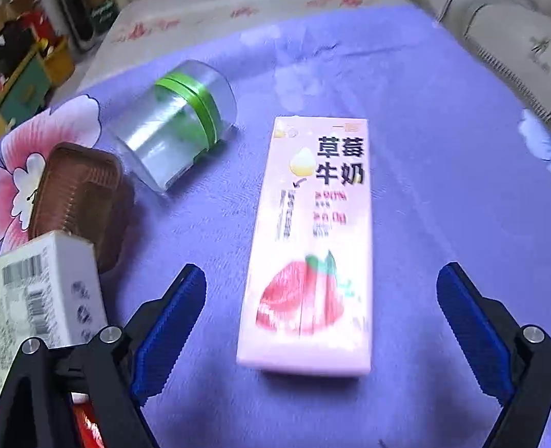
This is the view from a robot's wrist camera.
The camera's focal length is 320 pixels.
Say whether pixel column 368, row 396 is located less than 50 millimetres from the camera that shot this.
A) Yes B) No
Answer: B
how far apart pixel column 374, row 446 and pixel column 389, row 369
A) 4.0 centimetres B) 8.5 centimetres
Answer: A
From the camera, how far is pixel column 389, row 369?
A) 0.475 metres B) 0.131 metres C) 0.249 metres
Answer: B
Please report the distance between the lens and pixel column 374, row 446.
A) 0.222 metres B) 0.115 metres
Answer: B
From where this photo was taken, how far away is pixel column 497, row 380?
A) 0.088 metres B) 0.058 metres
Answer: B
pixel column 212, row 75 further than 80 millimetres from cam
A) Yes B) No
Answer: A
